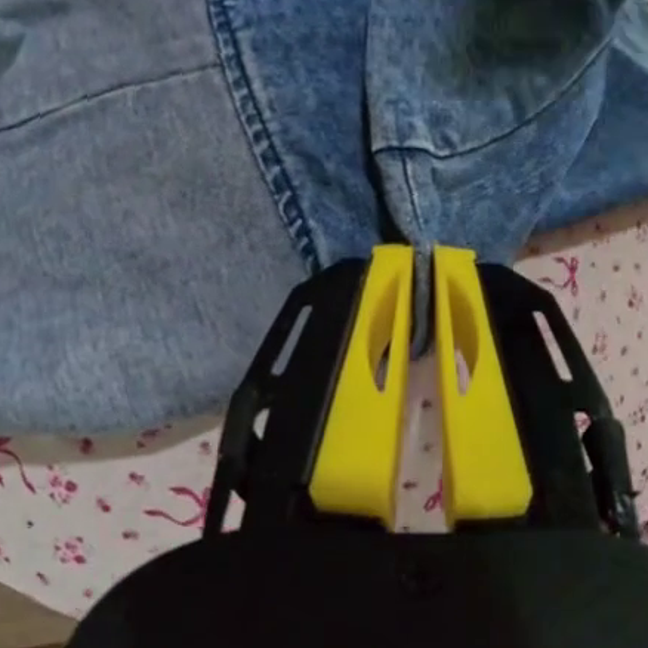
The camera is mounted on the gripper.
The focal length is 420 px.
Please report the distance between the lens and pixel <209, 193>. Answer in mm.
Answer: 174 mm
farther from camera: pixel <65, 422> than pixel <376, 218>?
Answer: no
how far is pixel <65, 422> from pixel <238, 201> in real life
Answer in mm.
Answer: 112 mm
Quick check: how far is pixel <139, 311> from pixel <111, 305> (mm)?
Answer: 13 mm
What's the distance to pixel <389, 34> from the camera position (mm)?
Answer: 168 mm
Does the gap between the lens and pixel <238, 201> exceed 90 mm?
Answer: yes
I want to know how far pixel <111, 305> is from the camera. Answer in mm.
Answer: 166 mm
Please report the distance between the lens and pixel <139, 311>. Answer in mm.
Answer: 168 mm
